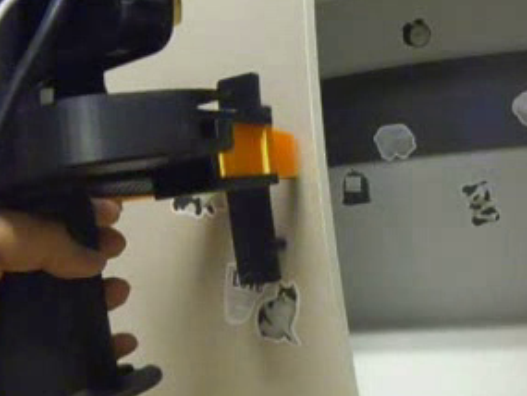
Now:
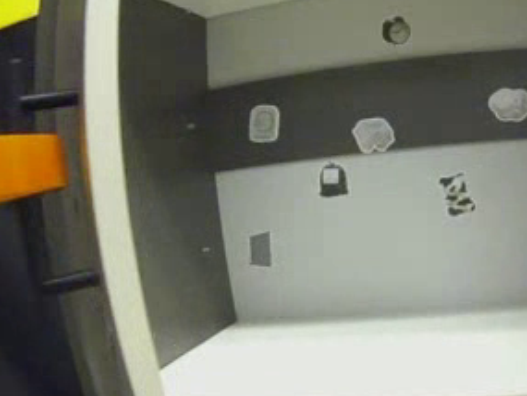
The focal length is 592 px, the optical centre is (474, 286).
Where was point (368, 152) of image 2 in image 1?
[390, 159]
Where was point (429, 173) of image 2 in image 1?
[453, 180]
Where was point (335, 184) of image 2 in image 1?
[358, 192]
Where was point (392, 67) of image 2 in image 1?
[414, 71]
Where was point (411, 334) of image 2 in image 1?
[425, 349]
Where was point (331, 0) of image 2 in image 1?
[350, 5]
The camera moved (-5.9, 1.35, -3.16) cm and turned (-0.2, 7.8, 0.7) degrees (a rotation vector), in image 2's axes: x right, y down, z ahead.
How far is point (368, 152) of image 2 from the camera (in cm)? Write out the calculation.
Match in image 1: (390, 159)
Lens distortion: too large to triangulate
Estimated depth ≈ 63.4 cm
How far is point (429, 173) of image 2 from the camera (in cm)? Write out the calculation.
Match in image 1: (453, 180)
Lens distortion: too large to triangulate
Estimated depth ≈ 63.7 cm
